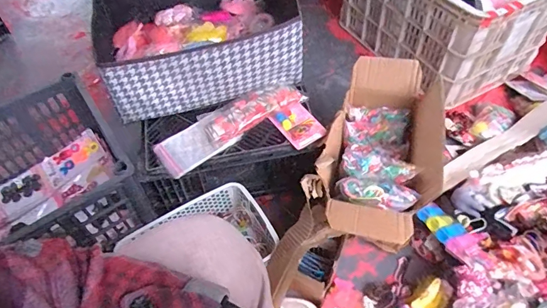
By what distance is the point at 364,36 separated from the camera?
49.08 inches

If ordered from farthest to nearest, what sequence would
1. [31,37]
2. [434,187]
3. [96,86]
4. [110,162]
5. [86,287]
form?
[31,37] > [96,86] > [110,162] > [434,187] > [86,287]

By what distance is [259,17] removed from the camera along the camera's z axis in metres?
0.902

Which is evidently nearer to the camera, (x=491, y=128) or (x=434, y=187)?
(x=434, y=187)

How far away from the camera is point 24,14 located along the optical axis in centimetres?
156.0

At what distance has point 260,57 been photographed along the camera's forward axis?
2.566 feet

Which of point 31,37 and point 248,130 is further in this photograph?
point 31,37

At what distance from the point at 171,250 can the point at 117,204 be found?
47.2 cm

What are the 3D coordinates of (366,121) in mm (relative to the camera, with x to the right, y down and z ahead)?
(207, -75, 893)

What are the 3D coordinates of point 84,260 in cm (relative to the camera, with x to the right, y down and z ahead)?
(-14.8, 8.3, 30.3)

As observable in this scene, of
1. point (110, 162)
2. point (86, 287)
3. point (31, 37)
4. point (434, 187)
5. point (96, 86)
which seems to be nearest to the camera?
point (86, 287)

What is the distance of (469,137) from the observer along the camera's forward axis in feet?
3.316

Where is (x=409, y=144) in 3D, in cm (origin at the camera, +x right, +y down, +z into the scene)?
(27.7, -2.1, 82.3)

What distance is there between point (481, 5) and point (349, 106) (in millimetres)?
376

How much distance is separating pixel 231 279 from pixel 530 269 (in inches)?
25.66

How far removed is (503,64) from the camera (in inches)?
42.18

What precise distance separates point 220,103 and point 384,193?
0.395 metres

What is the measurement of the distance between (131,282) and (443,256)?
0.719 metres

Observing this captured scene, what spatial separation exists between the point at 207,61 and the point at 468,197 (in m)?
0.607

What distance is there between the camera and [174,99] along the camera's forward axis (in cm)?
81.7

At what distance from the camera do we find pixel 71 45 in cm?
136.3

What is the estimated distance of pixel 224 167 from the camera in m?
0.806

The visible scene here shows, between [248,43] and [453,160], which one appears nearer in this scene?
[248,43]
